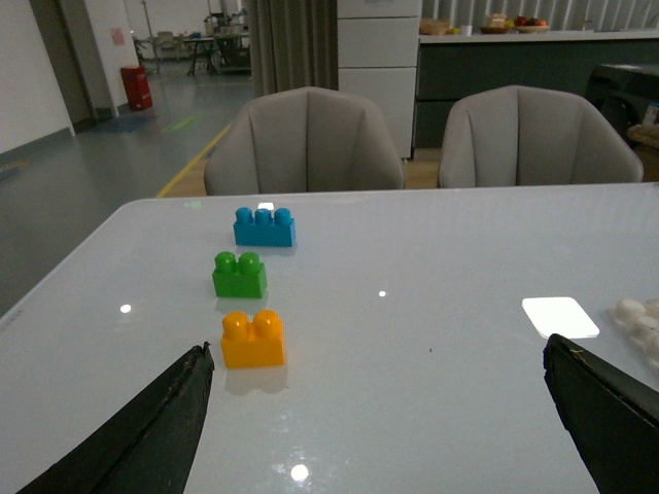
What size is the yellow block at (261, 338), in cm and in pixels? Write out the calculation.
True size ≈ 6.4 cm
Opposite edges: (221, 341), (283, 337)
Size in the image = √((283 − 221)² + (341 − 337)²) = 62 px
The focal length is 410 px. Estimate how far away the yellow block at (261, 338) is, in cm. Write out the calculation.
Depth = focal length × true size / size in the image = 410 × 6.4 / 62 = 42.3 cm
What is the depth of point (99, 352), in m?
0.479
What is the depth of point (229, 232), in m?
0.731
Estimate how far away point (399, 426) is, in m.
0.380
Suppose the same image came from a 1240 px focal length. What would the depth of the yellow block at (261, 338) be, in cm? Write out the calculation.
Depth = focal length × true size / size in the image = 1240 × 6.4 / 62 = 128.0 cm
